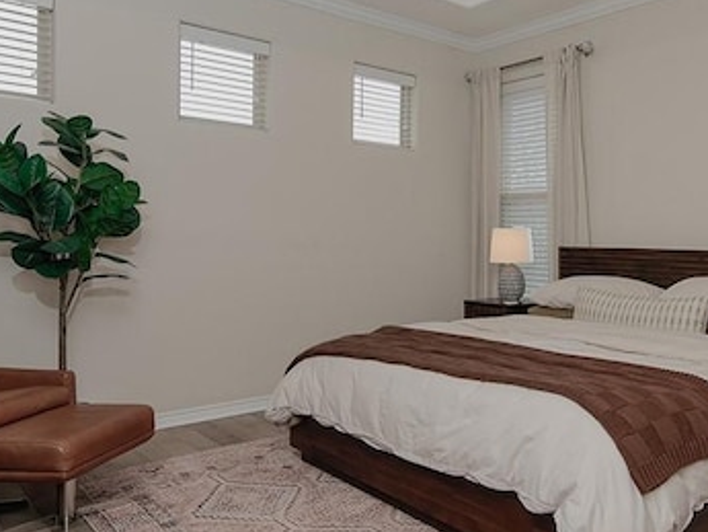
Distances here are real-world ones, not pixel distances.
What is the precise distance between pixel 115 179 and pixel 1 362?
1176 millimetres

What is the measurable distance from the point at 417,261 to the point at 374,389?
9.07 ft

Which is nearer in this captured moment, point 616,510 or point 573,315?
point 616,510

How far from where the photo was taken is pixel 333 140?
517 centimetres

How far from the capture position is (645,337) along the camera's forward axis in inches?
126

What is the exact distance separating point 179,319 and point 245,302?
0.46m

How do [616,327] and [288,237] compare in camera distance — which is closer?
[616,327]

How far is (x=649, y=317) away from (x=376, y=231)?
240 cm

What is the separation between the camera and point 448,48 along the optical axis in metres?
5.80

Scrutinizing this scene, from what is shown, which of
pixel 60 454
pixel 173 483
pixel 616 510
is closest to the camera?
pixel 616 510

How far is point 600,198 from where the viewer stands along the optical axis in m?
4.82

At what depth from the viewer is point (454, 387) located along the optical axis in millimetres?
2632

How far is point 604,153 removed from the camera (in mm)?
4788

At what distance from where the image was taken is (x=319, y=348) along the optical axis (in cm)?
358

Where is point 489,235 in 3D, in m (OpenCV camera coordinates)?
(1.16, -0.26, 5.72)

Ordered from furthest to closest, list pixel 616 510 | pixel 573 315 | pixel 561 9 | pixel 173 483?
pixel 561 9, pixel 573 315, pixel 173 483, pixel 616 510

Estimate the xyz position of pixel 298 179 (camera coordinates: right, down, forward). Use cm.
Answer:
(-37, -62, 502)

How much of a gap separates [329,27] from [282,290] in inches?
77.2

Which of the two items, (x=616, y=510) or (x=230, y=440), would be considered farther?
(x=230, y=440)

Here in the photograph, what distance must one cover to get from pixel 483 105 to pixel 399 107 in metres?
0.75

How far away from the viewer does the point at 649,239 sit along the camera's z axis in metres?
4.47

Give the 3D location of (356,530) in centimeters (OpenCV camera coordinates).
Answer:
(2, 108, 285)

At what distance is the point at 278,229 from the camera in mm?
4952
